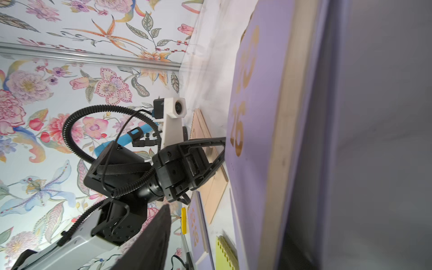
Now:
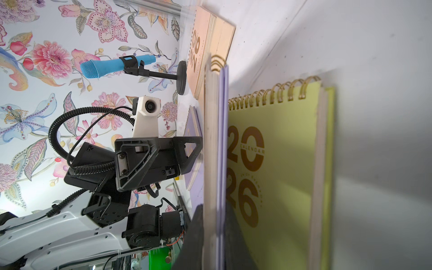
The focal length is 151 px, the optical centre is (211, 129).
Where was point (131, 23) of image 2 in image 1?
[134, 84]
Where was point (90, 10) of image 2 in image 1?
[97, 80]
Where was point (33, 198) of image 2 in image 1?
hidden
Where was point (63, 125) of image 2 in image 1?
[78, 188]
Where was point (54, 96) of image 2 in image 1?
[68, 162]
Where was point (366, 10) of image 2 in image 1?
out of view
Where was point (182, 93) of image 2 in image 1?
hidden
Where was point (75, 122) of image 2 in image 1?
hidden
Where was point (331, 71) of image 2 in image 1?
out of view
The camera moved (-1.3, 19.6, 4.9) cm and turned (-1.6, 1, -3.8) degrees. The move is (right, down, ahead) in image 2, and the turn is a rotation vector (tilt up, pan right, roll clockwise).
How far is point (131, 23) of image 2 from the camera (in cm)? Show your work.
Same point in image 1: (134, 84)
Lens distortion: small, but non-square pixels can throw off triangulation
Estimated depth ≈ 68.0 cm
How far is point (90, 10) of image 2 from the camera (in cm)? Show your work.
Same point in image 1: (97, 80)
Lens distortion: small, but non-square pixels can throw off triangulation
Estimated depth ≈ 62.6 cm
